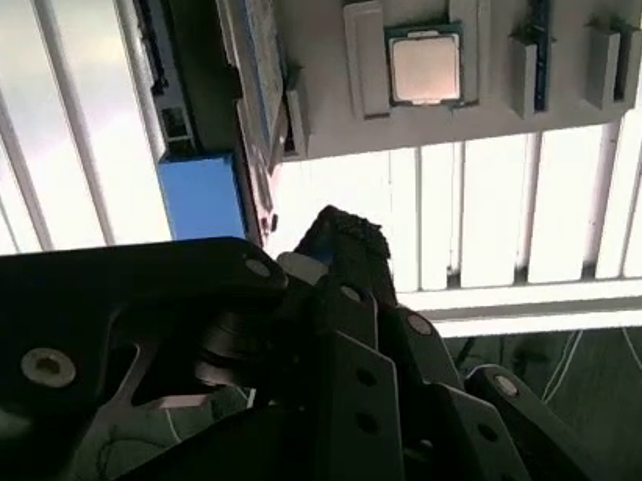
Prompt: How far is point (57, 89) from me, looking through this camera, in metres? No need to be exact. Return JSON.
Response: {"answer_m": 0.32}

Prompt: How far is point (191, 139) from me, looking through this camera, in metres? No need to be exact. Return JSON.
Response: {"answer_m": 0.17}

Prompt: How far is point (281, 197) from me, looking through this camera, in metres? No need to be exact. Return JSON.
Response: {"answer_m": 0.35}

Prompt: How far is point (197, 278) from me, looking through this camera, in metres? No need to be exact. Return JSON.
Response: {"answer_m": 0.10}

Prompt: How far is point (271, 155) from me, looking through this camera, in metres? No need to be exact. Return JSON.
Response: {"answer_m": 0.22}

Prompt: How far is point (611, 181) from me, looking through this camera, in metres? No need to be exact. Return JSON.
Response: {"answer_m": 0.35}

